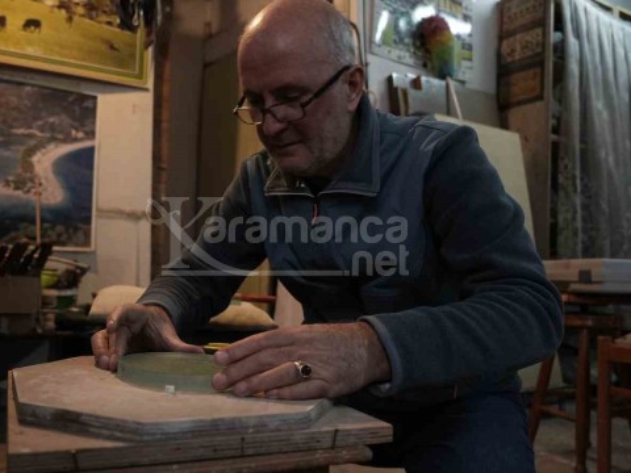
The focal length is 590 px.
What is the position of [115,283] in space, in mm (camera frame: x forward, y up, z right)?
(3699, -300, -1289)

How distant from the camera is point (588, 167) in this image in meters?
4.35

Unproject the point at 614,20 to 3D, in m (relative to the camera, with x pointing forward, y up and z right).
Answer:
(4.66, 1.66, 2.28)

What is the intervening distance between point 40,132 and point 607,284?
10.7 feet

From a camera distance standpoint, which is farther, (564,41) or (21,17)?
(564,41)

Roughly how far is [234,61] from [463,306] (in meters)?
3.84

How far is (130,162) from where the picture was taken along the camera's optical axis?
3767 millimetres

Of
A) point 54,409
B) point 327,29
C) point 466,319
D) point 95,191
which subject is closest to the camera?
point 54,409

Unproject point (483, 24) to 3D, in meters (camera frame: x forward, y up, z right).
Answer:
(4.34, 1.54, 1.21)

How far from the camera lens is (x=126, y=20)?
143 inches

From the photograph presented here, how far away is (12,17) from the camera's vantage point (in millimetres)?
3364

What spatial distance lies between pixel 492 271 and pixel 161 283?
74 cm

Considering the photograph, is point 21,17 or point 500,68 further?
point 500,68

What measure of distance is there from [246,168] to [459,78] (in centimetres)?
301

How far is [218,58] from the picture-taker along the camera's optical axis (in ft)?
15.2

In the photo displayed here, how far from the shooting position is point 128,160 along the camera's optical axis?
3.76 m

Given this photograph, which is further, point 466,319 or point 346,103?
point 346,103

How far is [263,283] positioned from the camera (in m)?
3.92

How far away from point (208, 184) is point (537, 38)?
2.66 m

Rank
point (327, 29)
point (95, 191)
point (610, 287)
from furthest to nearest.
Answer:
point (95, 191), point (610, 287), point (327, 29)

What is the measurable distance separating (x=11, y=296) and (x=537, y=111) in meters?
3.53

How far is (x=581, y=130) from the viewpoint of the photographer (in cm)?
435

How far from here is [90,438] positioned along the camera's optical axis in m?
0.64
